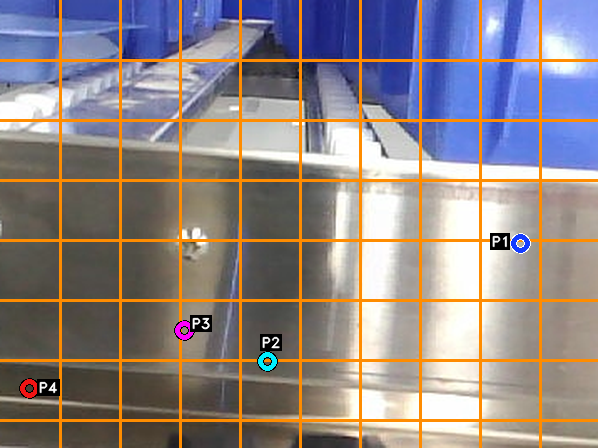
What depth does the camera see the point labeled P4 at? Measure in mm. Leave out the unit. 241
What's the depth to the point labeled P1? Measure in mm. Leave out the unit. 230
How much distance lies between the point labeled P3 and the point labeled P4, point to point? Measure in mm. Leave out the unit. 52
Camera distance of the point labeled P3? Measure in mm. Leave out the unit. 235
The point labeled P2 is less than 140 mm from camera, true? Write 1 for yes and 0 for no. 0
